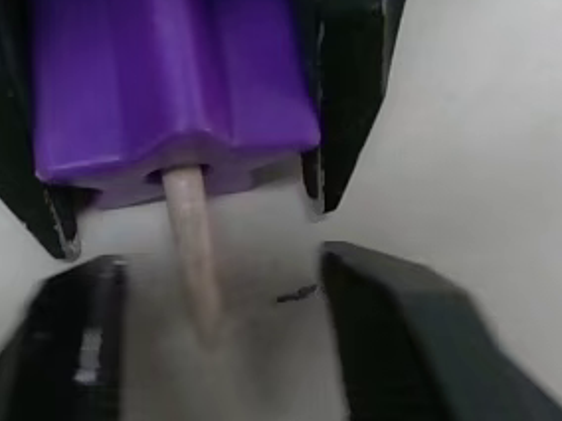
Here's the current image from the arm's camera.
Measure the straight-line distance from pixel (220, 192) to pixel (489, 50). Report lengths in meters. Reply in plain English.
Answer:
roughly 0.045 m
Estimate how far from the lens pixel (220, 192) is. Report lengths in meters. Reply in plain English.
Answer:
That's 0.105 m.
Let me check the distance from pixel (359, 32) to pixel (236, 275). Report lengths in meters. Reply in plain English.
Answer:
About 0.036 m apart.
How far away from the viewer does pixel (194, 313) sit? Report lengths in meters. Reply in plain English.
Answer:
0.100 m, roughly.
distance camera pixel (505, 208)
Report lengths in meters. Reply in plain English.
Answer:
Maybe 0.113 m.
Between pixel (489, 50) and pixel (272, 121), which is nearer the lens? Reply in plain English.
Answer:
Pixel (272, 121).
